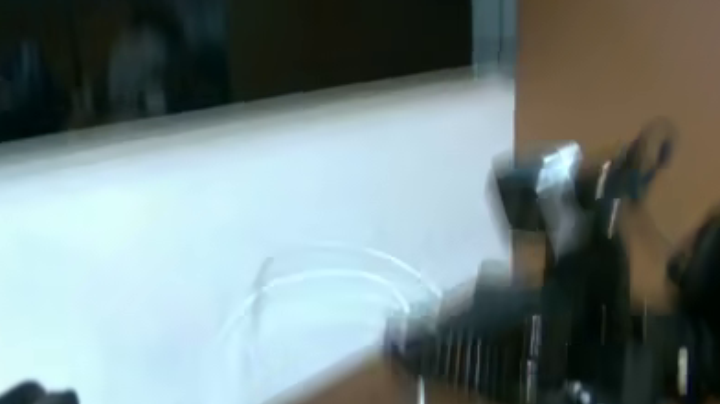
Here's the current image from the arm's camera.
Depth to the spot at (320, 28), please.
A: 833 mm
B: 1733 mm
A
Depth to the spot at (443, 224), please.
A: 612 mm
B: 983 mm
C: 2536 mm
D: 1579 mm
B
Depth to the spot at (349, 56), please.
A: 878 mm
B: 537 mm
A
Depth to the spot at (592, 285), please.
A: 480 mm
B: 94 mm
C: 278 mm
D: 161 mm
C
